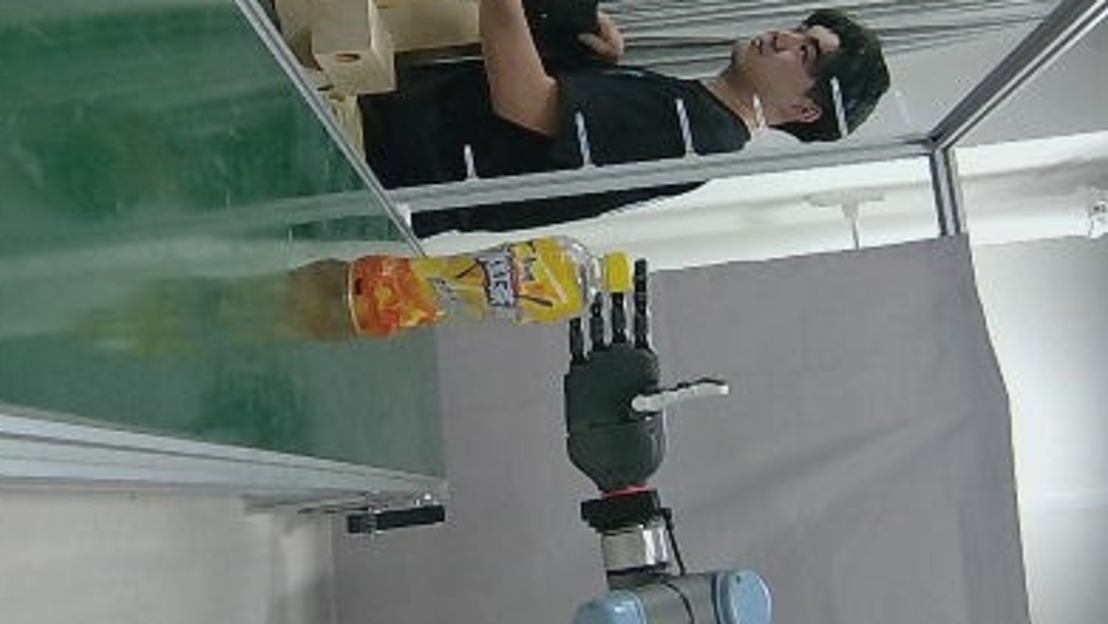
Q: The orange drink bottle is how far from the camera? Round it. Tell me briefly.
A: That's 107 cm.
